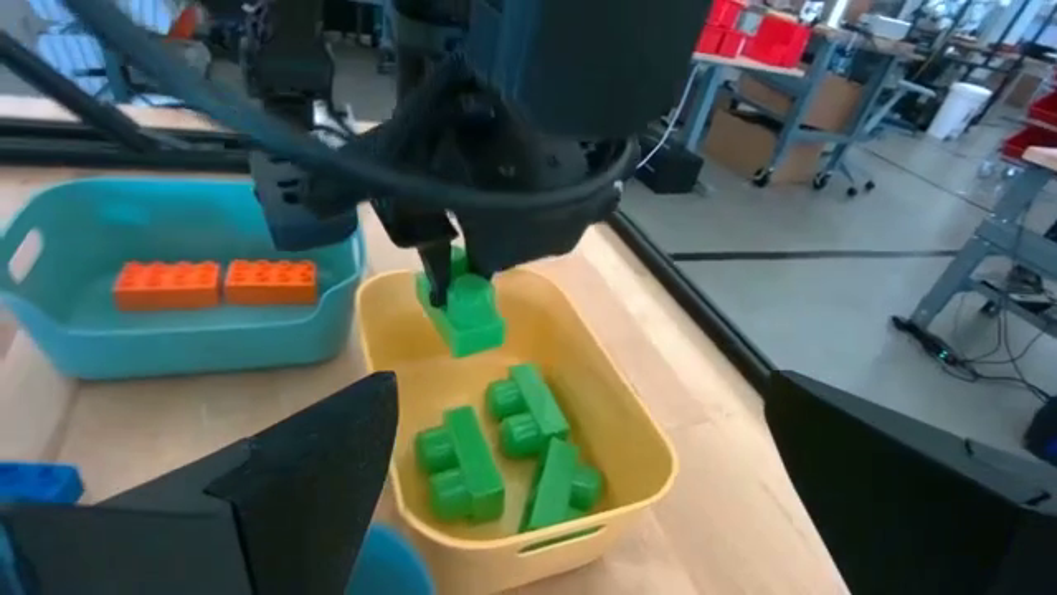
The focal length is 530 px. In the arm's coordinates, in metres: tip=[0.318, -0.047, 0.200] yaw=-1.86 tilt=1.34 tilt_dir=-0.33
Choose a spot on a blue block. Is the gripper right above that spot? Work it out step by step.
Blue block: at (35, 481)
Spot straight below the gripper: below the picture
Error right in the picture ≈ -0.221 m
Error up in the picture ≈ 0.079 m
Picture right, in the arm's axes = (cos(yaw), sin(yaw)) = (cos(-1.86), sin(-1.86)) = (-0.285, -0.958)
Picture up, in the arm's axes = (-sin(yaw), cos(yaw)) = (0.958, -0.285)
Move = error right × picture right + error up × picture up = -0.221 × (-0.285, -0.958) + 0.079 × (0.958, -0.285) = (0.139, 0.189) m
New position = tip + move = (0.318, -0.047) + (0.139, 0.189) = (0.457, 0.142) m
Length of the move = √(0.139² + 0.189²) = 0.235 m
Lined up (within 0.02 m)? 0.235 ≥ 0.02, so no
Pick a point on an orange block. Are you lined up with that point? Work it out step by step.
Orange block: at (159, 286)
Spot straight below the gripper: below the picture
Error right in the picture ≈ -0.249 m
Error up in the picture ≈ 0.233 m
Picture right, in the arm's axes = (cos(yaw), sin(yaw)) = (cos(-1.86), sin(-1.86)) = (-0.285, -0.958)
Picture up, in the arm's axes = (-sin(yaw), cos(yaw)) = (0.958, -0.285)
Move = error right × picture right + error up × picture up = -0.249 × (-0.285, -0.958) + 0.233 × (0.958, -0.285) = (0.294, 0.172) m
New position = tip + move = (0.318, -0.047) + (0.294, 0.172) = (0.612, 0.125) m
Length of the move = √(0.294² + 0.172²) = 0.341 m
Lined up (within 0.02 m)? 0.341 ≥ 0.02, so no
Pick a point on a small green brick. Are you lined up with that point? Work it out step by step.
Small green brick: at (567, 490)
Spot straight below the gripper: below the picture
Error right in the picture ≈ 0.041 m
Error up in the picture ≈ 0.107 m
Picture right, in the arm's axes = (cos(yaw), sin(yaw)) = (cos(-1.86), sin(-1.86)) = (-0.285, -0.958)
Picture up, in the arm's axes = (-sin(yaw), cos(yaw)) = (0.958, -0.285)
Move = error right × picture right + error up × picture up = 0.041 × (-0.285, -0.958) + 0.107 × (0.958, -0.285) = (0.091, -0.070) m
New position = tip + move = (0.318, -0.047) + (0.091, -0.070) = (0.409, -0.117) m
Length of the move = √(0.091² + (-0.070)²) = 0.115 m
Lined up (within 0.02 m)? 0.115 ≥ 0.02, so no
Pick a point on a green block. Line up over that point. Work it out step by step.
Green block: at (453, 453)
Spot straight below the gripper: below the picture
Error right in the picture ≈ -0.026 m
Error up in the picture ≈ 0.125 m
Picture right, in the arm's axes = (cos(yaw), sin(yaw)) = (cos(-1.86), sin(-1.86)) = (-0.285, -0.958)
Picture up, in the arm's axes = (-sin(yaw), cos(yaw)) = (0.958, -0.285)
Move = error right × picture right + error up × picture up = -0.026 × (-0.285, -0.958) + 0.125 × (0.958, -0.285) = (0.127, -0.011) m
New position = tip + move = (0.318, -0.047) + (0.127, -0.011) = (0.445, -0.058) m
Length of the move = √(0.127² + (-0.011)²) = 0.127 m
Lined up to begin with (within 0.02 m)? 0.127 ≥ 0.02, so no
